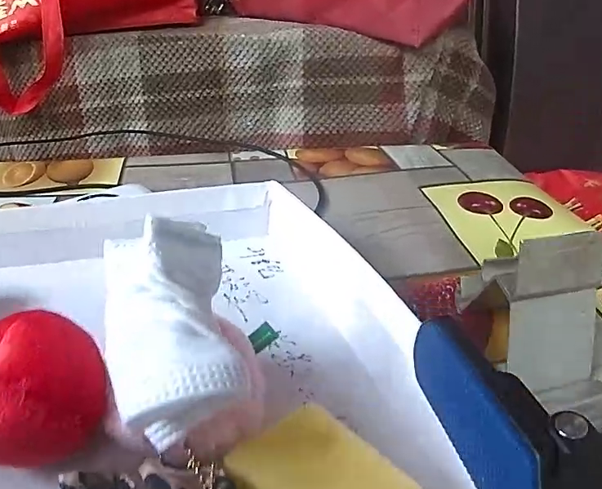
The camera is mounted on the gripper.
Question: Estimate the camera's range to the yellow sponge at (324, 485). Round it.
Answer: approx. 15 cm

Question: Give me the depth of the red plush at (38, 387). Round it.
Answer: approx. 14 cm

Question: How far is the shallow white tray at (367, 279) from where the picture was taken? Round it.
Answer: approx. 24 cm

Question: Range to pixel (430, 51)? Round it.
Answer: approx. 53 cm

Question: Estimate the distance from the camera to the small grey bracket at (545, 305). Round it.
Answer: approx. 22 cm

Question: The white knit sock at (169, 346) and pixel (260, 143): which is further from the camera?
Answer: pixel (260, 143)

